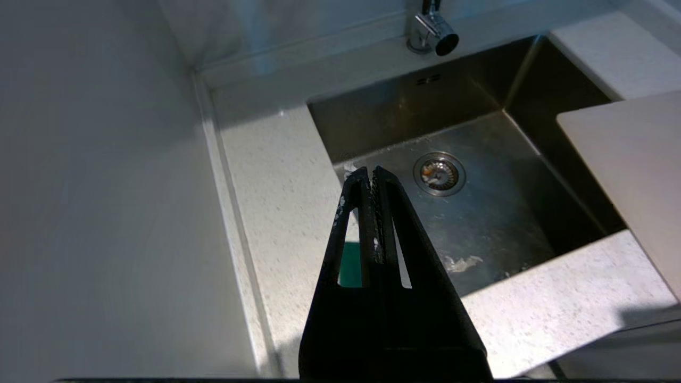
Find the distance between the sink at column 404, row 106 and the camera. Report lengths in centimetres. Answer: 70.8
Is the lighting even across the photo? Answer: No, some areas are bright and others in shadow
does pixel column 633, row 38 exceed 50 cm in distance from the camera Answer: yes
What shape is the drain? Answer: Round
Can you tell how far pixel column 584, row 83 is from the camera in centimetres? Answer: 63.7
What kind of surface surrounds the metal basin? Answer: A pale, speckled countertop
